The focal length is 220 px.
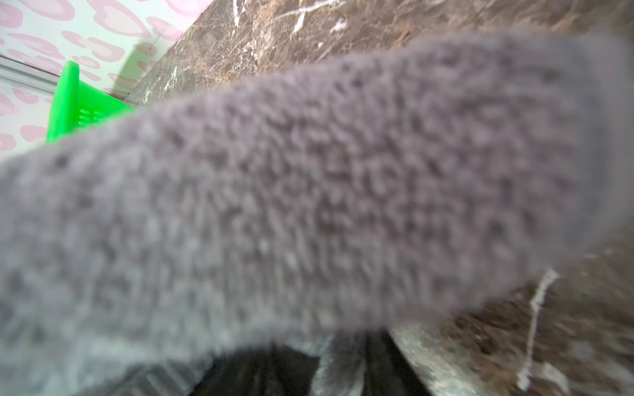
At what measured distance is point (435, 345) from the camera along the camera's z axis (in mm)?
103

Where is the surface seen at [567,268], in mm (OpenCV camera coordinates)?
(91, 24, 80)

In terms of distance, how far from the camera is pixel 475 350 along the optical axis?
94 millimetres

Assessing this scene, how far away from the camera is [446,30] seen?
4.34 inches

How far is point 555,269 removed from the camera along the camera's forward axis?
82 millimetres

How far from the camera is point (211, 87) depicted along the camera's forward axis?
0.25m

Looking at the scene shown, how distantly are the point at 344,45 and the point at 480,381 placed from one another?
7.16 inches

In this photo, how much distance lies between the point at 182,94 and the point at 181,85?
16 millimetres

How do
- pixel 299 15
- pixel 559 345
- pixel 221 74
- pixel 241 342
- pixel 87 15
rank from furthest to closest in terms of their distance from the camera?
pixel 87 15
pixel 221 74
pixel 299 15
pixel 559 345
pixel 241 342

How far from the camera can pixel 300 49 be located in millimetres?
171

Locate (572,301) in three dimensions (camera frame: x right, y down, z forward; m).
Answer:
(0.092, 0.035, 0.079)

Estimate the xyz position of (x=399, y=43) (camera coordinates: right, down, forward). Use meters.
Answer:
(0.047, -0.081, 0.124)

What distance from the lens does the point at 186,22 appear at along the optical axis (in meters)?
0.34

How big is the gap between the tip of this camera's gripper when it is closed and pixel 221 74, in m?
0.25

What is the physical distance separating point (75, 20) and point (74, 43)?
0.208ft

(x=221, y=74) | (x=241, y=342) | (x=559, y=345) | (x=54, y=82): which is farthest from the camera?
(x=54, y=82)

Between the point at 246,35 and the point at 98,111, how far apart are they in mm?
227

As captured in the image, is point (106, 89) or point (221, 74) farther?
point (106, 89)

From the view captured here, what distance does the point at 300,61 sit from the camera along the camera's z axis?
170 millimetres

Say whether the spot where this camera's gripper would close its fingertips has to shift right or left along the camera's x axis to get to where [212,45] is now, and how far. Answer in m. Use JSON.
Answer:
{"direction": "left", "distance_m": 0.118}

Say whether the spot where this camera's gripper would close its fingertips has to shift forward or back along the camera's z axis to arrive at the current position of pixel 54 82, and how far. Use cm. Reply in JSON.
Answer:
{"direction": "forward", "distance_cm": 37.5}

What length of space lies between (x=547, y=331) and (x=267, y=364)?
4.04 inches

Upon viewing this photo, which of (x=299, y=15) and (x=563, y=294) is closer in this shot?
(x=563, y=294)

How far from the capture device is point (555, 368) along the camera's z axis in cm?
8.0

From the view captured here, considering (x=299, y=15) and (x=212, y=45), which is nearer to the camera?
(x=299, y=15)

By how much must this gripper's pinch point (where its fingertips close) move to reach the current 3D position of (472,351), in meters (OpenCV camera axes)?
(0.068, 0.011, 0.000)

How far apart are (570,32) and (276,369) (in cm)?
16.4
